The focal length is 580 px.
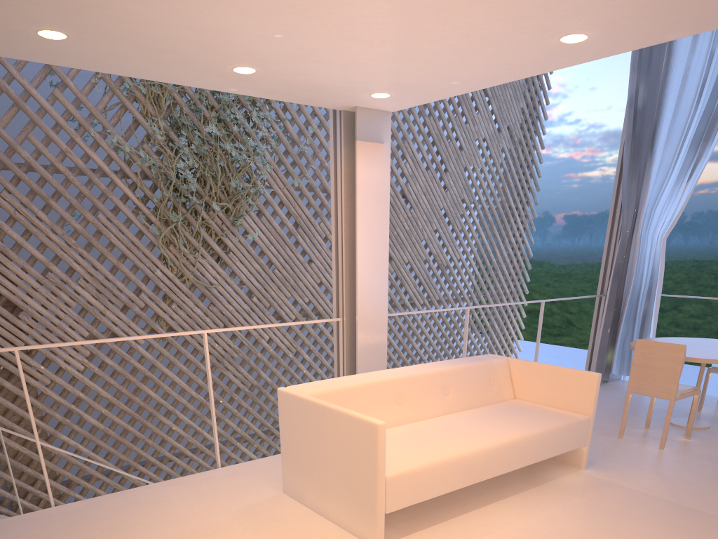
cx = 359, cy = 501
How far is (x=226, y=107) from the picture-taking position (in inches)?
127

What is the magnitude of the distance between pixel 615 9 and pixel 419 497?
111 centimetres

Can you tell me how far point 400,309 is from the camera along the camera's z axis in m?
4.55

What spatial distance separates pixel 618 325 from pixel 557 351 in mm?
10162

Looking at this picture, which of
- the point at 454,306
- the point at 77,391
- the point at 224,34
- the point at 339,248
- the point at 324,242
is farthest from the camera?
the point at 454,306

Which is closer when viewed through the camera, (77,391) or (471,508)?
(471,508)

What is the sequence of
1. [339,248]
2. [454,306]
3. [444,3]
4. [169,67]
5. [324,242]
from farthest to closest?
[454,306] > [324,242] > [339,248] > [169,67] > [444,3]

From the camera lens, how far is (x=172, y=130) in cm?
299

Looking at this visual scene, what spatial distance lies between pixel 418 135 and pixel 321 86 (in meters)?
2.92

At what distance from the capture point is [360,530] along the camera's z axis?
1595 millimetres

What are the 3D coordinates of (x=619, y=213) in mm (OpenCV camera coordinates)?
(1406, -1553, 3113)

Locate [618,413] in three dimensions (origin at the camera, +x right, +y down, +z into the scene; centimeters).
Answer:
(126, -42, 279)

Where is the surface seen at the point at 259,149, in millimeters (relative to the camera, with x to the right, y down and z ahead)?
(-545, -1921, 3147)

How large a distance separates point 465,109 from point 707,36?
6.96ft

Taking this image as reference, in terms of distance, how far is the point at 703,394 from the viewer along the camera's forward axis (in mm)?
2794

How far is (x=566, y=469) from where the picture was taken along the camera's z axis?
210 centimetres

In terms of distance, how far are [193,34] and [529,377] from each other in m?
1.46

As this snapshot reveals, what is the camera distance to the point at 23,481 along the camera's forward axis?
3040mm

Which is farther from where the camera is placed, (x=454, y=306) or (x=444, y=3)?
(x=454, y=306)

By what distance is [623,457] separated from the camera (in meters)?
2.22

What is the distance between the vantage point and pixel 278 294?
3.73 metres

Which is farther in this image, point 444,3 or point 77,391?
point 77,391

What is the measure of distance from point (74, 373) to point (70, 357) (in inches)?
3.3
